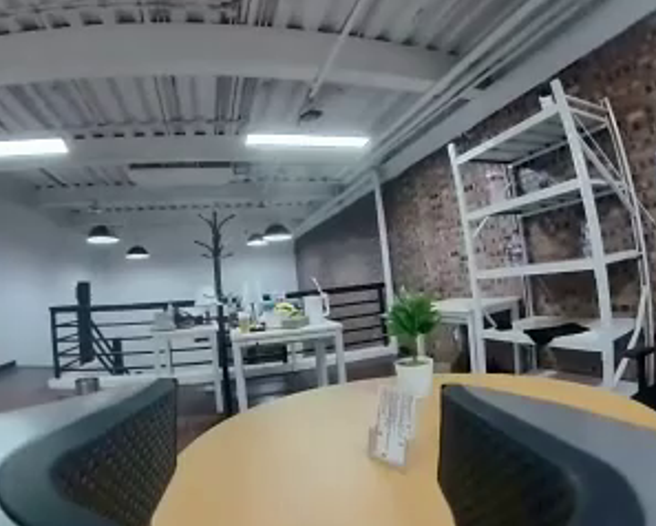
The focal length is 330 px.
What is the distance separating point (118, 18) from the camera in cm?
174.0

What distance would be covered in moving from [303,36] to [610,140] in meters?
2.282

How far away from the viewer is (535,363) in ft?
7.999

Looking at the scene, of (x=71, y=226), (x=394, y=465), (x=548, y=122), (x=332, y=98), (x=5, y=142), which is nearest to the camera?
(x=394, y=465)

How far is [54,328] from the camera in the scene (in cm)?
334.8

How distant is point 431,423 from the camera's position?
724mm

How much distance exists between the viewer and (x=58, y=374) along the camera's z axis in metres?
3.327

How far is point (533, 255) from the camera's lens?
245.8 cm

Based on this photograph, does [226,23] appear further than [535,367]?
No

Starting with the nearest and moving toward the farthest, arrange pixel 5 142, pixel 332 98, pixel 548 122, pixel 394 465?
pixel 394 465 → pixel 548 122 → pixel 5 142 → pixel 332 98

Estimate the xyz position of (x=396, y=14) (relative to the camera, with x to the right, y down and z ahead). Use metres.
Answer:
(0.552, -1.878, 2.119)

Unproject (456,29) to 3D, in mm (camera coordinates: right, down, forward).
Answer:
(1104, -1916, 2308)

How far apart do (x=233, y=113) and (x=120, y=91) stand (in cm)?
123.3

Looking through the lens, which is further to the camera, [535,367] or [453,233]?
[453,233]

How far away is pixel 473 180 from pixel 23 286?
645.2 cm

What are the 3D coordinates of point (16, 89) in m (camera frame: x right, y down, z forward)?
(-2.933, -1.579, 2.119)

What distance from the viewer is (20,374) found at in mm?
3651

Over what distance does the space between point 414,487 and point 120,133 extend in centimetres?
439.1

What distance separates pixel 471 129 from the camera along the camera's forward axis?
9.654ft

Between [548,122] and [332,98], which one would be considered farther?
[332,98]

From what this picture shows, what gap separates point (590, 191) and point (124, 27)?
3.100 m

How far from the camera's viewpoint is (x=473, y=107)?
9.331ft

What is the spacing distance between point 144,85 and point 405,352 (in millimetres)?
4332
